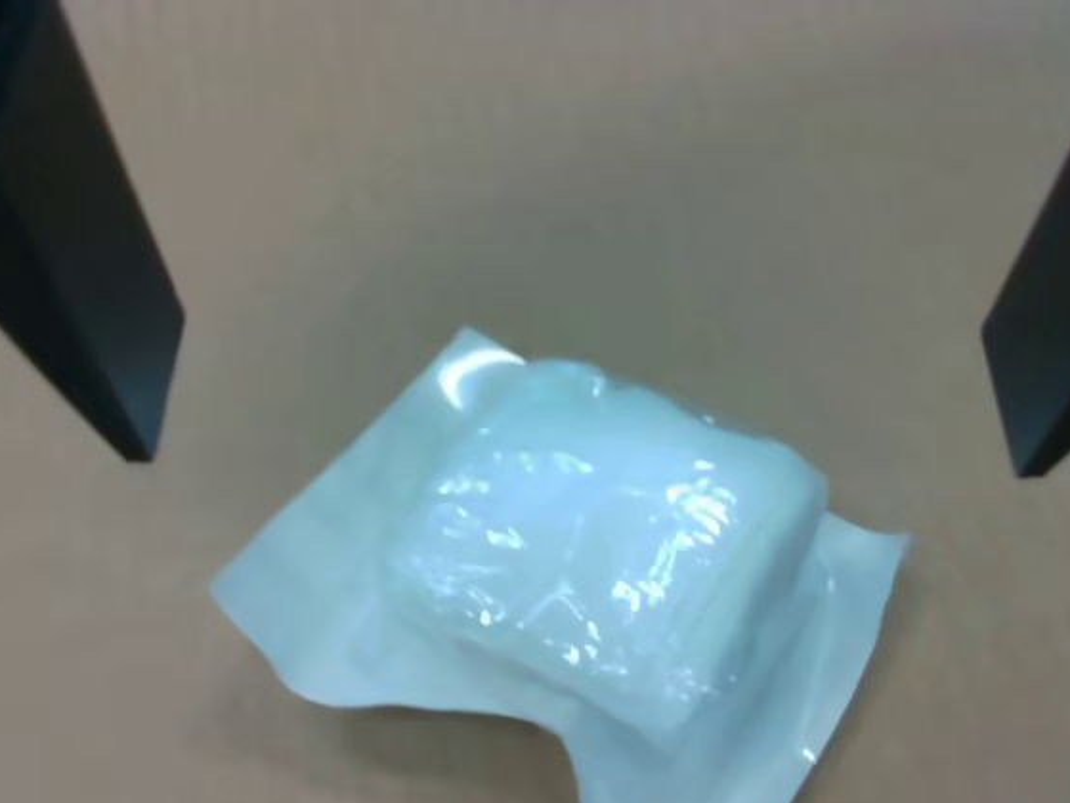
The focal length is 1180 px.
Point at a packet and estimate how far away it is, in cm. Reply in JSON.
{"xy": [595, 595], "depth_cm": 15.2}
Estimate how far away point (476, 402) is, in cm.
18.5
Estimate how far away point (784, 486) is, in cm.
15.9
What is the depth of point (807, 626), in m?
0.174
